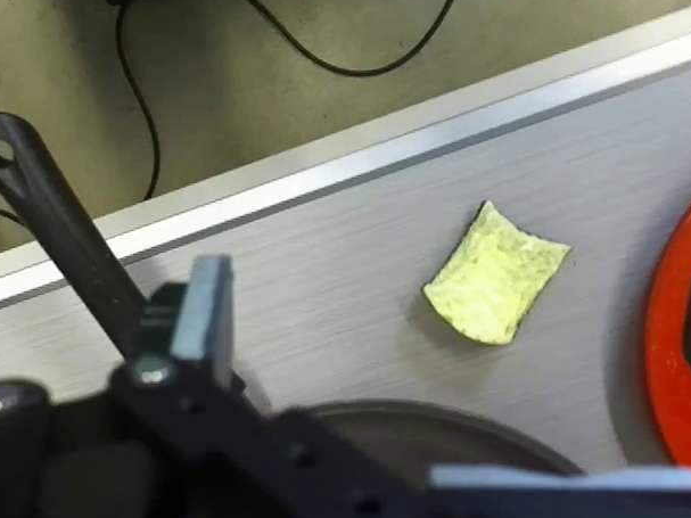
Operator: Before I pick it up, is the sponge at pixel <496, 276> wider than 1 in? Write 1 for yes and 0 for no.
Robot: 1
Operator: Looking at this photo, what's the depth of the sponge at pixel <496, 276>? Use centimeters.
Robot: Around 44.1 cm.
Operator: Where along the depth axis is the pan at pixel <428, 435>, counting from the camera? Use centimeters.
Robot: Around 46.3 cm.
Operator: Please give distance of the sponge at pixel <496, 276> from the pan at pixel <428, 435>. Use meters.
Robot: Around 0.099 m.
